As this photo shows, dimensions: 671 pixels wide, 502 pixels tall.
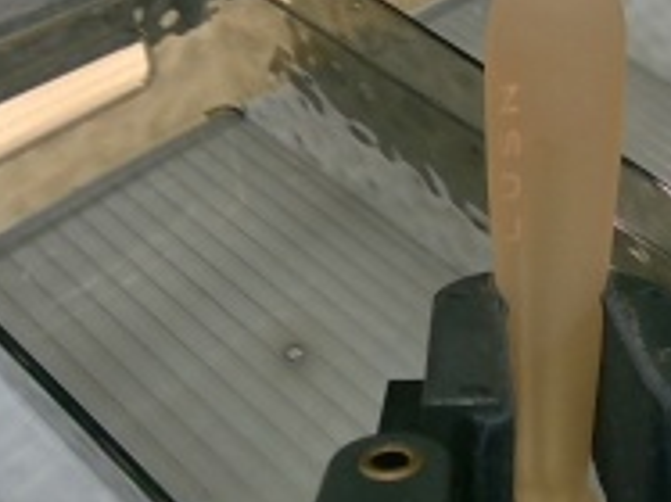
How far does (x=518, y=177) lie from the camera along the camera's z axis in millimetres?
85

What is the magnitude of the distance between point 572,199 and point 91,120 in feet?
0.953

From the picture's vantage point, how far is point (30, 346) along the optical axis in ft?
0.998

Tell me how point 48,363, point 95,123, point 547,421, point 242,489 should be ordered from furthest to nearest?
point 95,123 > point 48,363 > point 242,489 > point 547,421

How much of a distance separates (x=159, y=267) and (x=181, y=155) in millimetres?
63

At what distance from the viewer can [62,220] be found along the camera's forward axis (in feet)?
1.126

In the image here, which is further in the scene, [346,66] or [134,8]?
[134,8]

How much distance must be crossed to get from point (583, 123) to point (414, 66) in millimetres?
234

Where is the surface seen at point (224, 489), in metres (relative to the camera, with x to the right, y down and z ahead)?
(-0.035, 0.079, 0.264)

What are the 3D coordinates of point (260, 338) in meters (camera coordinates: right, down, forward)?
(-0.027, 0.033, 0.302)

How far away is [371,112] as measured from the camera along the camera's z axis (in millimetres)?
307

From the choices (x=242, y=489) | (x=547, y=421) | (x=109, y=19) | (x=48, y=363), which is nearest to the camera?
(x=547, y=421)

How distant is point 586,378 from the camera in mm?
84

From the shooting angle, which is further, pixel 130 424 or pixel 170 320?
pixel 170 320

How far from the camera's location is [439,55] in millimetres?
298

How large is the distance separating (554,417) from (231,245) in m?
0.256

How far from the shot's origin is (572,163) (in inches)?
3.25

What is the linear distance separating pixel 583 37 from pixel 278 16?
0.252 m

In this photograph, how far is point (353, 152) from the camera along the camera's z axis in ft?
1.108

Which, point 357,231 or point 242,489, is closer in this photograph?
point 242,489

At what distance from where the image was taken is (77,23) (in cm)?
30.9

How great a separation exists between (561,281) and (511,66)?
2.5 centimetres

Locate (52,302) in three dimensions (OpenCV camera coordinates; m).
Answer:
(-0.104, 0.020, 0.316)
